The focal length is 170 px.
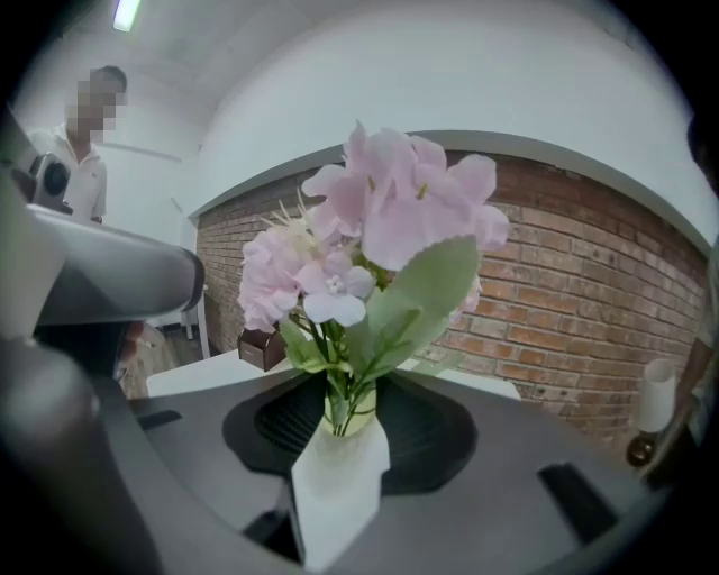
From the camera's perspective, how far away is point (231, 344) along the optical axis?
1088mm

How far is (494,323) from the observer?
1.333 ft

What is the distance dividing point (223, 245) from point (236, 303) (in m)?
0.489

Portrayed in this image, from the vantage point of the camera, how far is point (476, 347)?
43.2 cm

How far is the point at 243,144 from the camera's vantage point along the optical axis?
72.3 centimetres

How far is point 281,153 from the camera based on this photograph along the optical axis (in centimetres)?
56.6

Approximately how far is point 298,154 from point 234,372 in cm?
73.6

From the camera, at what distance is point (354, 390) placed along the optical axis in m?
0.094

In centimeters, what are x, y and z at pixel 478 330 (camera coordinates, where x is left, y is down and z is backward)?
(-36.6, 13.2, -43.0)

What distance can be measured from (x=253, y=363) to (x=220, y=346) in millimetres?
1263

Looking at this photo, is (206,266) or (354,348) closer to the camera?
(354,348)

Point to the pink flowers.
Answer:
(382, 213)

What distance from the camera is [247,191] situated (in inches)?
35.60

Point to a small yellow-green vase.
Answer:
(355, 420)

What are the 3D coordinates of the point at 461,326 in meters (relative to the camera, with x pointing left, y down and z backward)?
(-0.321, 0.120, -0.454)

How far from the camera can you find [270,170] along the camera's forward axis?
0.614 meters

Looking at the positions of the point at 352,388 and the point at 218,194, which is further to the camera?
the point at 218,194

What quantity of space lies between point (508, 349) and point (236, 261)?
1.429 metres

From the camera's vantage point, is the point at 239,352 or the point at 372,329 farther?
the point at 239,352
